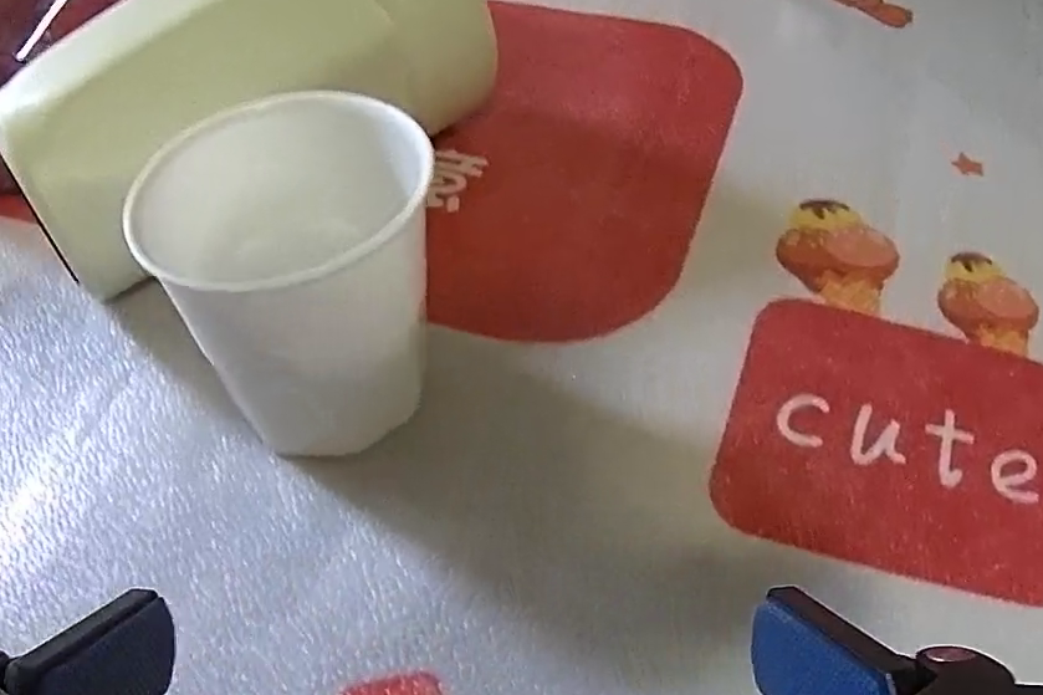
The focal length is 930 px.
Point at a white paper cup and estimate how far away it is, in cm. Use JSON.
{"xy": [275, 220], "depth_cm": 20.4}
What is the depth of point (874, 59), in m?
0.309
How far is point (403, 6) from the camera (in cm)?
22.8
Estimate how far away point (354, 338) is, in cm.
18.0
